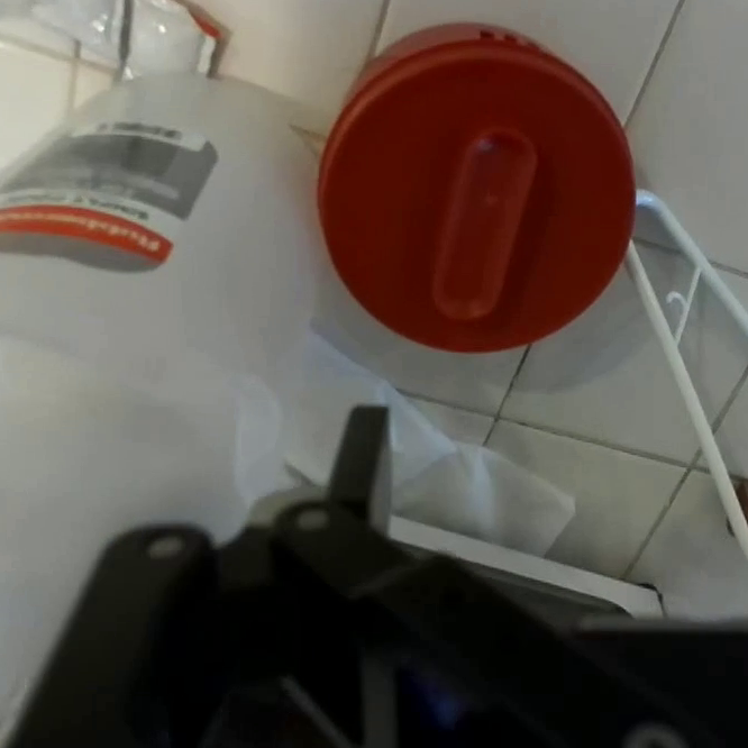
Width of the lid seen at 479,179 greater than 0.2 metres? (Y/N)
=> N
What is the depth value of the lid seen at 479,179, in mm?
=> 293
